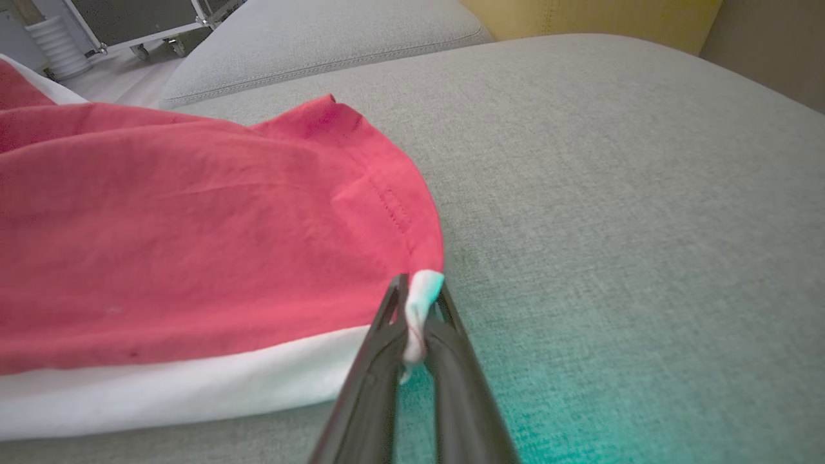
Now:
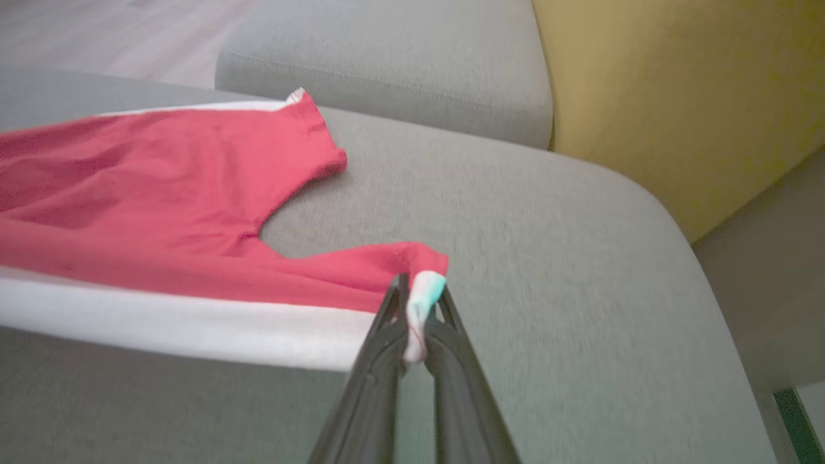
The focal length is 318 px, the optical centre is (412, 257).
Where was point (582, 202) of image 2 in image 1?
[567, 43]
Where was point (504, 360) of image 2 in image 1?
[582, 147]
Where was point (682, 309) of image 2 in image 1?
[724, 73]
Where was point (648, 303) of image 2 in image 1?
[689, 75]
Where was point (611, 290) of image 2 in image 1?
[647, 76]
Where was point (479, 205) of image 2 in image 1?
[468, 69]
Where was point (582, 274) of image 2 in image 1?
[608, 75]
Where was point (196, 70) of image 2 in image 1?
hidden
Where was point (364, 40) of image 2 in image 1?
[290, 38]
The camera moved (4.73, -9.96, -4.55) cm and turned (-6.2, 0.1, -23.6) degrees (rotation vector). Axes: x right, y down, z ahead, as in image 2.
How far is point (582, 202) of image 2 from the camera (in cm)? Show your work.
Same point in image 1: (567, 43)
Lens distortion: small
Corrected for the turn = (567, 43) rotated by (6.2, -0.1, 23.6) degrees = (662, 79)
Disparity in y = 79 - 202 = -123 px
Pixels from centre = 79 - 257 = -178 px
Depth = (focal length * move down - pixels from centre * move ahead) / disparity = (318 * (-9.96) - (-178) * (-4.55)) / (-123) = (-3167.28 - 809.9) / (-123) = -3977.18 / (-123) = 32.3 cm
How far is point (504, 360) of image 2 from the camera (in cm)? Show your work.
Same point in image 1: (582, 147)
Lens distortion: small
Corrected for the turn = (582, 147) rotated by (6.2, -0.1, 23.6) degrees = (624, 189)
Disparity in y = 189 - 360 = -171 px
Pixels from centre = 189 - 257 = -68 px
Depth = (focal length * move down - pixels from centre * move ahead) / disparity = (318 * (-9.96) - (-68) * (-4.55)) / (-171) = (-3167.28 - 309.4) / (-171) = -3476.68 / (-171) = 20.3 cm
